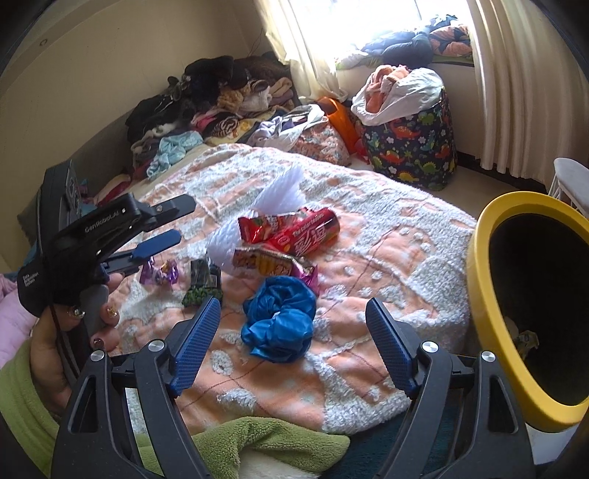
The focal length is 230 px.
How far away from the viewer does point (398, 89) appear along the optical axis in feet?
2.390

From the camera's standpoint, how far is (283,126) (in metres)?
1.197

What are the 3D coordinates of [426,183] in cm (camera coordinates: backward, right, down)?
(-97.5, 67.4, -29.6)

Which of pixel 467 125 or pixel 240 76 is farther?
pixel 240 76

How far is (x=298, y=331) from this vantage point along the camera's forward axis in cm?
14.4

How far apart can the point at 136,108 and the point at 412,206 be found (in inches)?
78.44

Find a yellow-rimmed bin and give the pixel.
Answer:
(489,295)

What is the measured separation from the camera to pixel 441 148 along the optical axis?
83.9cm

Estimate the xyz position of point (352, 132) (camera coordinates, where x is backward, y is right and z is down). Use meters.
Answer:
(-1.427, 0.415, -0.775)

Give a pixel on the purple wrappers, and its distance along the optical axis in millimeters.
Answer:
(160, 273), 252 millimeters

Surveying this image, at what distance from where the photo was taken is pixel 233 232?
21.9cm

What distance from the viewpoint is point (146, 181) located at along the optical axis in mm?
1085

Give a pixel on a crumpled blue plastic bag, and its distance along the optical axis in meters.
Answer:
[280,324], 0.151 meters

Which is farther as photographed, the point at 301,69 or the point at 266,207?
the point at 301,69

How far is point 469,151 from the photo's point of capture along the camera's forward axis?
3.005 feet

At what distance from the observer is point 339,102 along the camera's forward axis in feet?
4.527

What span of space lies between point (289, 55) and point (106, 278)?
196.9 cm

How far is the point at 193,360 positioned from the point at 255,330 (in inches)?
3.20

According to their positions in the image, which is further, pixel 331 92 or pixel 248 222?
pixel 331 92

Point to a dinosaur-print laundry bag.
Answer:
(412, 147)

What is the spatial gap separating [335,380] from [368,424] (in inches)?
1.86
